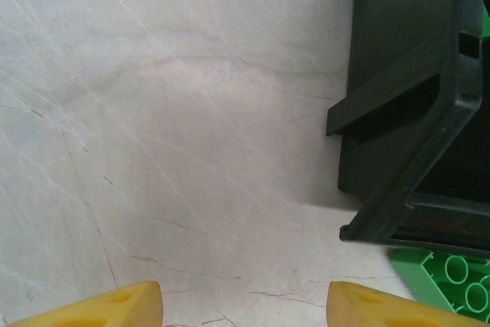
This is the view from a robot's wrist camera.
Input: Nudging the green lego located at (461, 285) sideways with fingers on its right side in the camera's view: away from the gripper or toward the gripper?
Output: toward the gripper
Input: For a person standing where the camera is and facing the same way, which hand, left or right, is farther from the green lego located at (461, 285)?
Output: left
